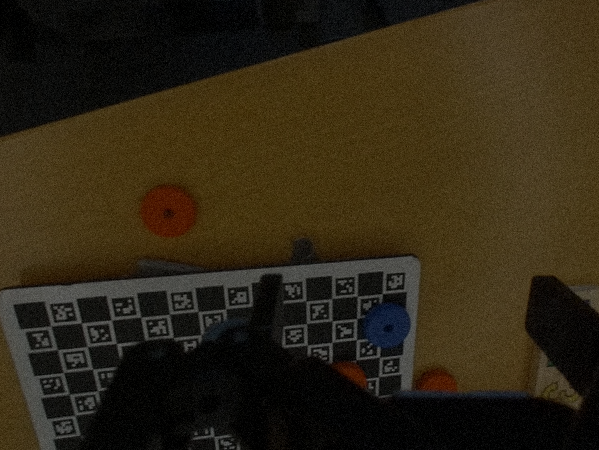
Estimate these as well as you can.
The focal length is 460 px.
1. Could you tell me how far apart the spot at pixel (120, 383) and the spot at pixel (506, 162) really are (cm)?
33.5 centimetres
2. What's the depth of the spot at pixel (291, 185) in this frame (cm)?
33.8 centimetres
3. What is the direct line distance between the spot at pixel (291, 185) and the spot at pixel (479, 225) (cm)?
15.8 centimetres
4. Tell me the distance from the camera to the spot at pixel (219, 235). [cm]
34.3 centimetres
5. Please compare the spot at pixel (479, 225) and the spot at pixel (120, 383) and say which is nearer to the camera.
the spot at pixel (120, 383)
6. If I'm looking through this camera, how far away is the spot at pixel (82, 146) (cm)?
31.4 centimetres
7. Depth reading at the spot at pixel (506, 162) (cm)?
35.3 centimetres
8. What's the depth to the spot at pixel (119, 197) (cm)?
32.7 centimetres
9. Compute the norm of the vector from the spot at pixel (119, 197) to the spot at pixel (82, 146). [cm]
4.1 centimetres
